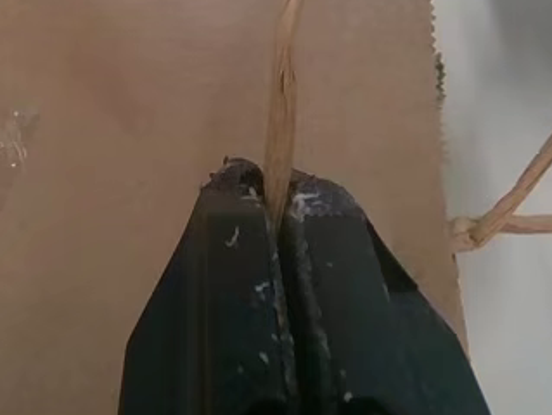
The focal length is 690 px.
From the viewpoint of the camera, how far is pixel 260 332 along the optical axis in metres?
0.06

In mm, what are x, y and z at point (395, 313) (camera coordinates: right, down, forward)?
(11, 10, 68)

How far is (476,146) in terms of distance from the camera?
0.24 m

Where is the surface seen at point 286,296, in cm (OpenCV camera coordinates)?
(0.1, 0.9, 7.0)

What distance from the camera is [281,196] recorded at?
8.2 centimetres

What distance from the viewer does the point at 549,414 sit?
0.20 metres

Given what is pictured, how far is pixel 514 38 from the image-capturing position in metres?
0.29

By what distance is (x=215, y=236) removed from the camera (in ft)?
0.24

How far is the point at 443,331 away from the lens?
6.9 centimetres

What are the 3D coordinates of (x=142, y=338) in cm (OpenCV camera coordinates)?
(-1.3, 1.3, 6.7)

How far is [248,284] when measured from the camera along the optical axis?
68mm

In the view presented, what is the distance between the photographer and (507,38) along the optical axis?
287mm

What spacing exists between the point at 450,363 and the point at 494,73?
225mm

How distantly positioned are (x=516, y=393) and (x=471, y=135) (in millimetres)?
85

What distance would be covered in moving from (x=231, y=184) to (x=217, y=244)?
1.3 centimetres
